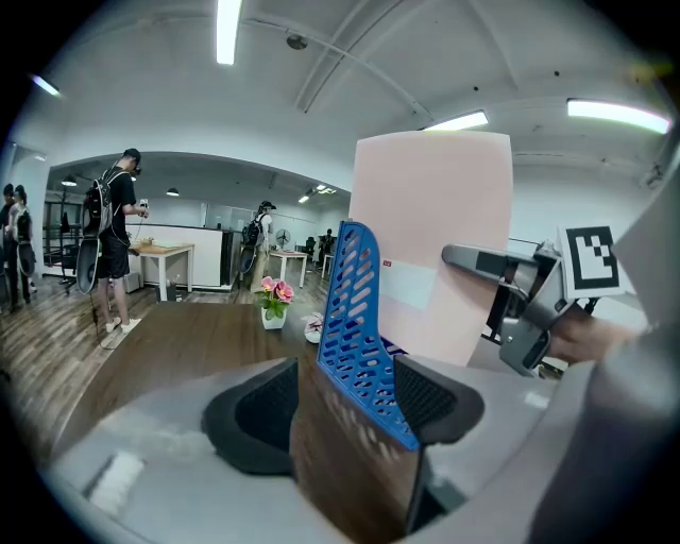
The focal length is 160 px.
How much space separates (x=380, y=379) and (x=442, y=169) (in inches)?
12.24

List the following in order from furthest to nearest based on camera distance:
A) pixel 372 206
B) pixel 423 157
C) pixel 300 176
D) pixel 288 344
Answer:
pixel 300 176 > pixel 288 344 > pixel 372 206 > pixel 423 157

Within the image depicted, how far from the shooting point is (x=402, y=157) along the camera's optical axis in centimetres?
21.3

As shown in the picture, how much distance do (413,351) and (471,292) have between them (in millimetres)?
115

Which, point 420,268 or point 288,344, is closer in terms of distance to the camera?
point 420,268

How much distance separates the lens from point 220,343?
1.011ft

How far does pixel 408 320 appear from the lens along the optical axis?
0.721 ft

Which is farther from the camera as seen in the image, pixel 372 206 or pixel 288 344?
pixel 288 344

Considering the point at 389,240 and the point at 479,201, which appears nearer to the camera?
the point at 479,201

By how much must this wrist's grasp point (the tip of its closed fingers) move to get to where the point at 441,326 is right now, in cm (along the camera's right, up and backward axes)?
(12.0, -1.2, -7.8)

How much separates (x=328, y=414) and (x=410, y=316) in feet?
0.68

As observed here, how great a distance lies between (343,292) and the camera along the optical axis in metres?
0.27

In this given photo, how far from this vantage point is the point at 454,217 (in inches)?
6.90

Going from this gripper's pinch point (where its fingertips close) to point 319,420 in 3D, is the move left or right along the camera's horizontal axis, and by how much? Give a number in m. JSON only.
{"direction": "left", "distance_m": 0.048}

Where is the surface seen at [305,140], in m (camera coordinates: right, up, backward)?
(-0.674, 2.349, -2.221)

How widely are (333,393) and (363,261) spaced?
0.24 meters

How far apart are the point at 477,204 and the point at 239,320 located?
585 millimetres

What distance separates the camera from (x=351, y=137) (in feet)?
8.39

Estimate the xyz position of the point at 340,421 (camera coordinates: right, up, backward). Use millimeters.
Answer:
(-7, -229, -203)

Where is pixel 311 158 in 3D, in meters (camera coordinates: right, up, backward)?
(-0.566, 2.045, -2.365)

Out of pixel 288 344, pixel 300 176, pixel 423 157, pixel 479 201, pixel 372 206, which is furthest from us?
pixel 300 176

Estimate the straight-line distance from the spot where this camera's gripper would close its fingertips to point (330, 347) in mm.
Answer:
205

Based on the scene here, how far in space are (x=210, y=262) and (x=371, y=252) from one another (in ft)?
9.02

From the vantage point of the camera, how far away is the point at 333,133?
2.38 meters

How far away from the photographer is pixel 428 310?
0.656 ft

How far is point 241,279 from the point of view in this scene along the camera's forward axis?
2966 mm

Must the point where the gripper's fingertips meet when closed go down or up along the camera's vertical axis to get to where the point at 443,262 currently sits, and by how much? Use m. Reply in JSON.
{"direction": "up", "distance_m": 0.072}
